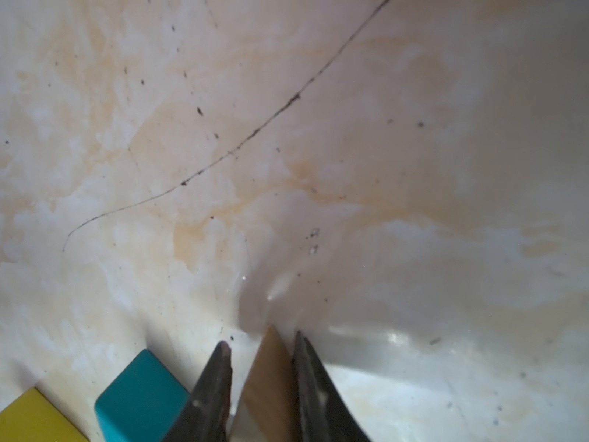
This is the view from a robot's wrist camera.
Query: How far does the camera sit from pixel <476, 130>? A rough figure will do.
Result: Somewhere near 0.07 m.
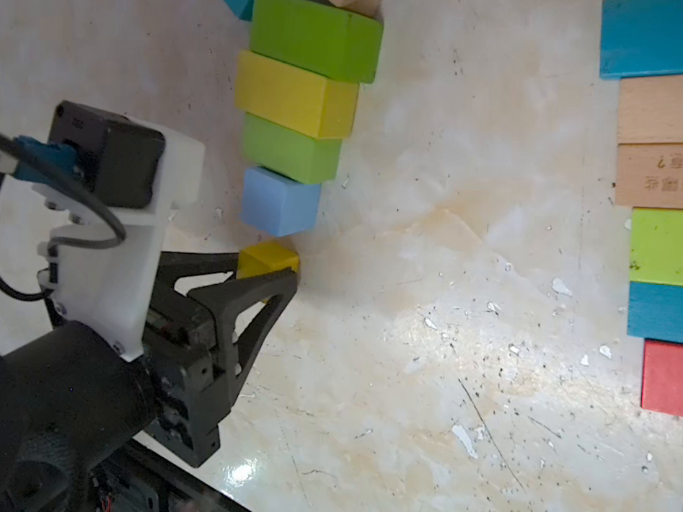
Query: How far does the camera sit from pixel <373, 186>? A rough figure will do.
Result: Somewhere near 0.28 m.
